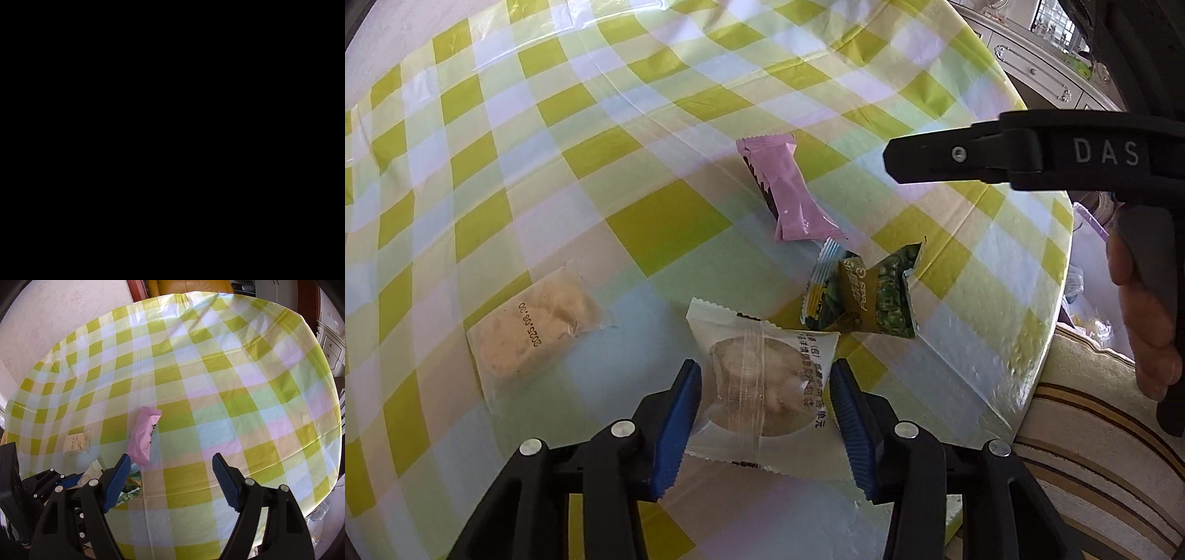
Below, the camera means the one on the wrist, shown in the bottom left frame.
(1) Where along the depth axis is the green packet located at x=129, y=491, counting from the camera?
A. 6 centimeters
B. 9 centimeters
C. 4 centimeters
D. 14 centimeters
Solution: D
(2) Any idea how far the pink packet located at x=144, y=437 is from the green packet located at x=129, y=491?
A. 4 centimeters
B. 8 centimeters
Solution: B
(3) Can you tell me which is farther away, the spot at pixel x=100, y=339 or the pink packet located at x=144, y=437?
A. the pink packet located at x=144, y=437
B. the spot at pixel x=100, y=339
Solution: B
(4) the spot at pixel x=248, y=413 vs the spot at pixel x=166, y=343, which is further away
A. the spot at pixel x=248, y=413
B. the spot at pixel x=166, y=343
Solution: B
